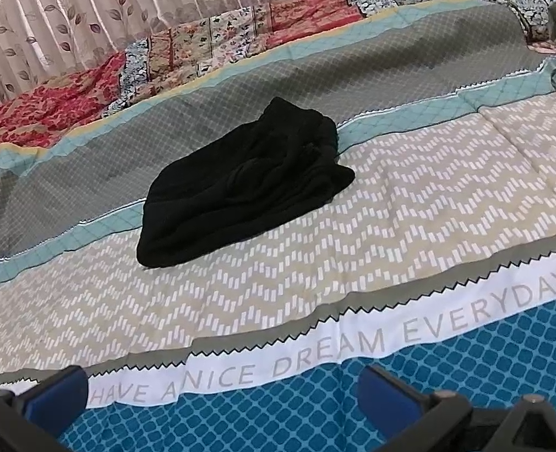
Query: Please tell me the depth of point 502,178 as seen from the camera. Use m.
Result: Approx. 0.367 meters.
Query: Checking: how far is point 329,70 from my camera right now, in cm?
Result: Approx. 68.1 centimeters.
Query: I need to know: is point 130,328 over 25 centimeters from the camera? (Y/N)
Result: Y.
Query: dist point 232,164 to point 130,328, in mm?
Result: Approx. 242 millimeters.
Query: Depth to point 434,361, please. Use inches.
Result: Approx. 9.7 inches.
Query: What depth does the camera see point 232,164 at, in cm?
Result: Approx. 52.4 centimeters.
